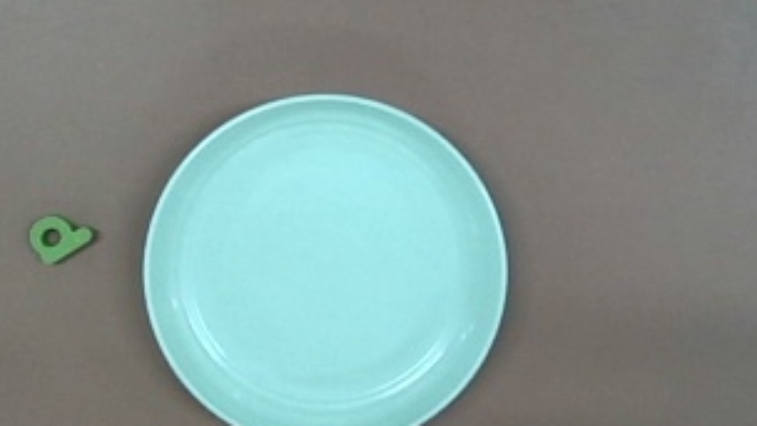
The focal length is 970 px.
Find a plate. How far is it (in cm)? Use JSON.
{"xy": [324, 250], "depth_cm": 55.0}
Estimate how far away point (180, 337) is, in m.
0.546
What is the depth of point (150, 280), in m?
0.532
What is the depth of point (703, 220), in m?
0.553
